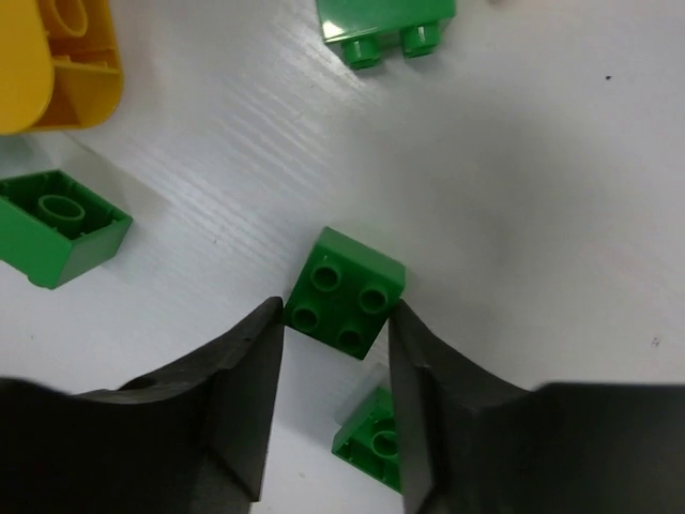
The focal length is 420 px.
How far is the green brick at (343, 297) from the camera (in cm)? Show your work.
Physical span ≈ 3.4 cm
Edges: (322, 341), (369, 247)
Span in pixels = sqrt((369 - 322)^2 + (341 - 247)^2) = 105 px
Distance from the camera = focal length * physical span / span in pixels = 420 * 3.4 / 105 = 13.6 cm
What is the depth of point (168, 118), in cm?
13.9
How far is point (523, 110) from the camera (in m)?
0.13
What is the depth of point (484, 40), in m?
0.12
